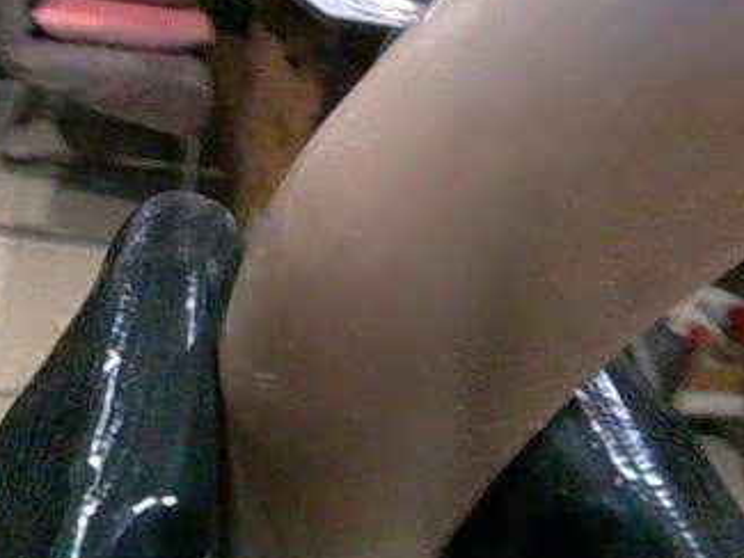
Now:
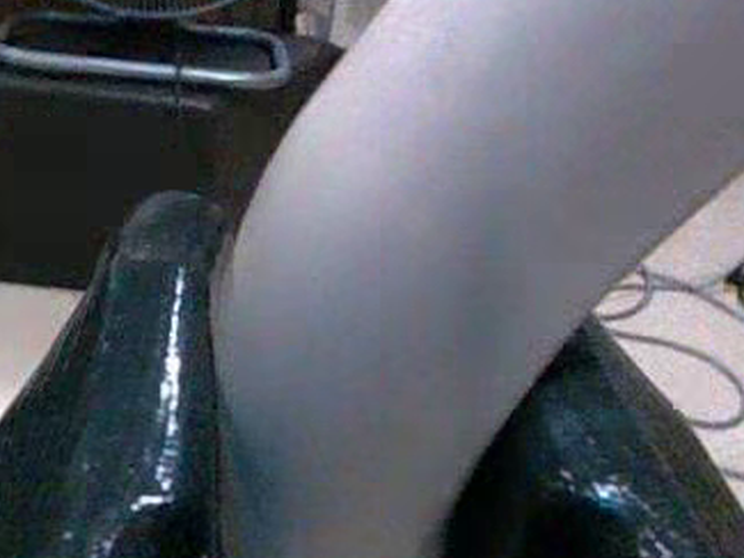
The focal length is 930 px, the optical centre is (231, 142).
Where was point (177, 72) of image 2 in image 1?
hidden
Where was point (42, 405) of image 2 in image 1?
on the gripper
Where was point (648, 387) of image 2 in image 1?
on the gripper
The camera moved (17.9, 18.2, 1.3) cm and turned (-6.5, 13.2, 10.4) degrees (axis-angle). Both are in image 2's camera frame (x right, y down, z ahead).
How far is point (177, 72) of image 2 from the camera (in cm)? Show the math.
Same point in image 1: hidden, so can't triangulate
Depth by eye: about 109.3 cm
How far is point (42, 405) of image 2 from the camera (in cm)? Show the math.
Same point in image 1: it moves with the camera, so can't triangulate
Depth by eye: about 5.9 cm
